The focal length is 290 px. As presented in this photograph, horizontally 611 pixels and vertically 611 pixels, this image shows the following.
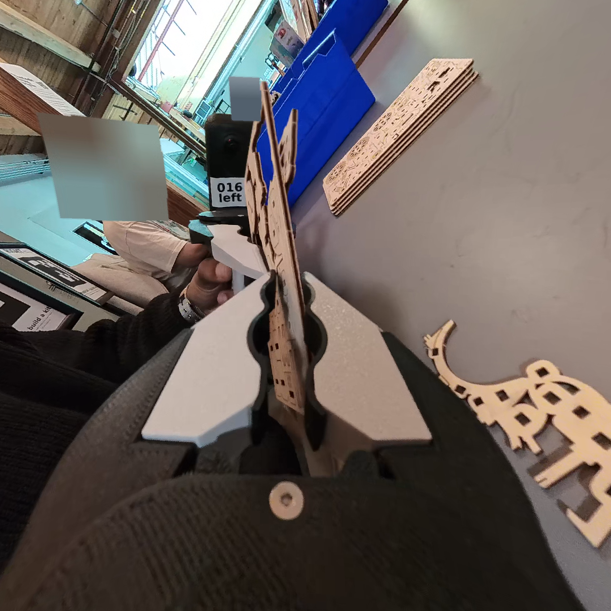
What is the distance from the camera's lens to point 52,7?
336.1 cm

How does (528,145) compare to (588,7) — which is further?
(588,7)

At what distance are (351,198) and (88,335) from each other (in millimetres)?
359

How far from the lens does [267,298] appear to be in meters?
0.116

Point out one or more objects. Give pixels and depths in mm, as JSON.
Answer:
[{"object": "grey counter", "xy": [505, 253], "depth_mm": 152}, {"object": "blue plastic bin", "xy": [321, 117], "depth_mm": 417}]

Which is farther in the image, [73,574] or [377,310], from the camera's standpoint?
[377,310]

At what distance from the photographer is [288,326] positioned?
0.468ft

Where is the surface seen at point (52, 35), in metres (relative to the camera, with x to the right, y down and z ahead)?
(-3.134, -3.328, 3.331)

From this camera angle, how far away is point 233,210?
278mm

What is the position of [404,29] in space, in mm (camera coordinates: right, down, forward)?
(170, -483, 510)

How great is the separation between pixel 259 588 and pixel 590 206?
17.8cm

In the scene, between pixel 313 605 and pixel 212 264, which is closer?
pixel 313 605

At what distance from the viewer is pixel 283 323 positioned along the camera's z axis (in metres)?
0.148

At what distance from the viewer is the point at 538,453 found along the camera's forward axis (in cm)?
10.3

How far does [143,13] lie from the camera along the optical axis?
4.352 metres

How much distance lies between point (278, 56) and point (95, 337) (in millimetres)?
1143

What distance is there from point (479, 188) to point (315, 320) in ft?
0.512

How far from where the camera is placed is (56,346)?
335 millimetres
